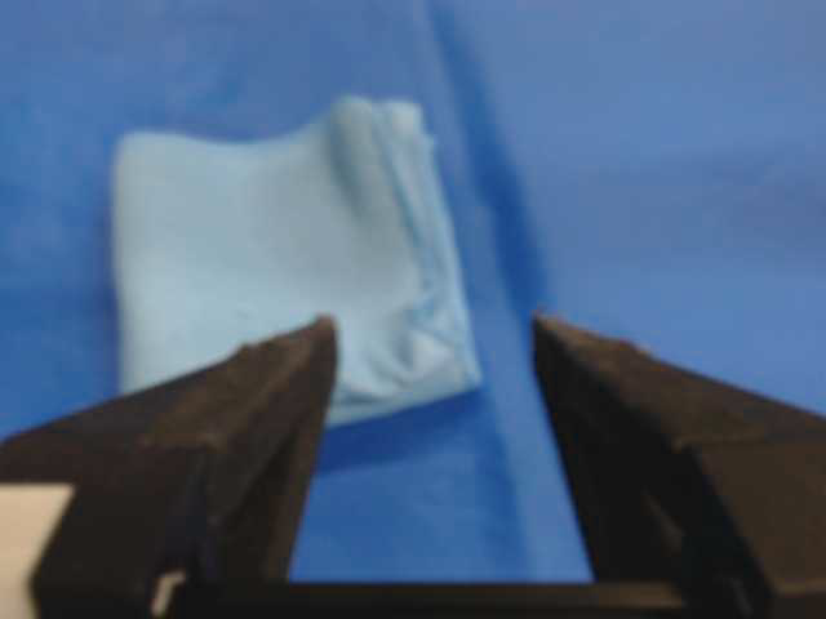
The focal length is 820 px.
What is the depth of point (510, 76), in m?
0.404
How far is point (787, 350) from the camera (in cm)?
32.7
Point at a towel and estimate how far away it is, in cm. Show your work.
Location: (284, 257)
Edge pixels: (118, 298), (454, 243)
Span in the image = √((454 − 118)² + (298 − 243)²) = 340 px
True span ≈ 14.0 cm
Distance = focal length × true span ÷ span in the image = 820 × 14.0 ÷ 340 = 33.8 cm
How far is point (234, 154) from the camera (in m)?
0.380
